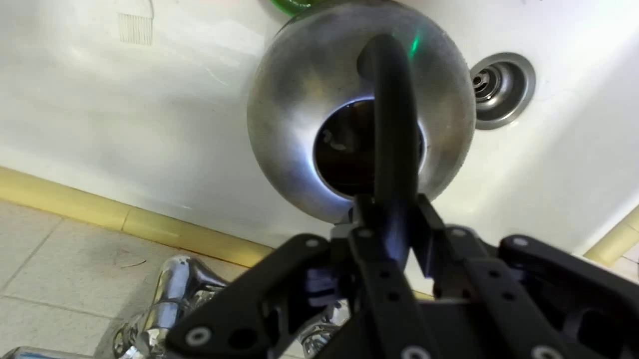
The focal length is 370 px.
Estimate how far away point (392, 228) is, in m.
0.144
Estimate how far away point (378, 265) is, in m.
0.101
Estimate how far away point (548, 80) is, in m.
0.494
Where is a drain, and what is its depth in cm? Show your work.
Location: (505, 92)
Endpoints: (500, 53), (507, 123)
Size in pixels = √((507 − 500)² + (123 − 53)²) = 70 px
Physical size ≈ 10.2 cm
Distance = focal length × physical size / size in pixels = 370 × 10.2 / 70 = 53.9 cm
